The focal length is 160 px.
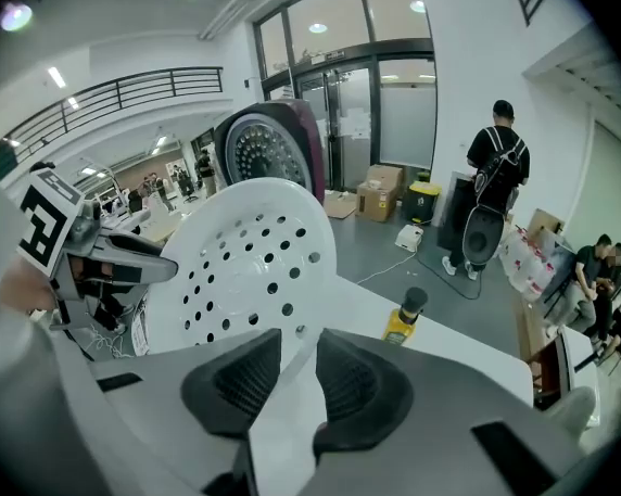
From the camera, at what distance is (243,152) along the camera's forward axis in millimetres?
276

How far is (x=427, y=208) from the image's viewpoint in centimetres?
198.2

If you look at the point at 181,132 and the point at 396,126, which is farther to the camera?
the point at 181,132

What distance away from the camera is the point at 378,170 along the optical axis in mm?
2321

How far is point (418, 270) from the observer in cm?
149.1

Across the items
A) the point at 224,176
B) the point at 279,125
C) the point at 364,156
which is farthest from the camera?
the point at 364,156

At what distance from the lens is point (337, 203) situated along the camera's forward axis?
289.1 centimetres

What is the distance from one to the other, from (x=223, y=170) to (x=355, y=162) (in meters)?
3.07

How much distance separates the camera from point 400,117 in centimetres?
197.9

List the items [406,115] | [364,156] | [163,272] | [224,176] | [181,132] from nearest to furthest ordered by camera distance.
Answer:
[163,272] < [224,176] < [406,115] < [364,156] < [181,132]

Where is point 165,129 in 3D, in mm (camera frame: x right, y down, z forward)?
(-3714, -3104, 2760)

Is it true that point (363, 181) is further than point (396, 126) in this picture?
Yes

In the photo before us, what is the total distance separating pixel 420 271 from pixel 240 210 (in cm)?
178.6

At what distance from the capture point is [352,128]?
248.7cm

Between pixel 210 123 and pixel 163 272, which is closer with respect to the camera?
pixel 163 272

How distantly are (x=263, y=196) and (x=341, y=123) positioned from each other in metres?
3.30

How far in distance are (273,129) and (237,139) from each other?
0.337 ft

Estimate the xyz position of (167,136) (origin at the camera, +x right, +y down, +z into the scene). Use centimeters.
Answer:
(-420.3, -336.5, 327.8)

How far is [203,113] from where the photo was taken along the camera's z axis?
2723 mm

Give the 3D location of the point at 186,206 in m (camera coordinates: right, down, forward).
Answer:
(-3.907, -1.311, 4.294)

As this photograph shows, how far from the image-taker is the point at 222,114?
3415mm

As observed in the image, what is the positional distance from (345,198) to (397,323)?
305.5cm

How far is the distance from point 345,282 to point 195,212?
0.46m
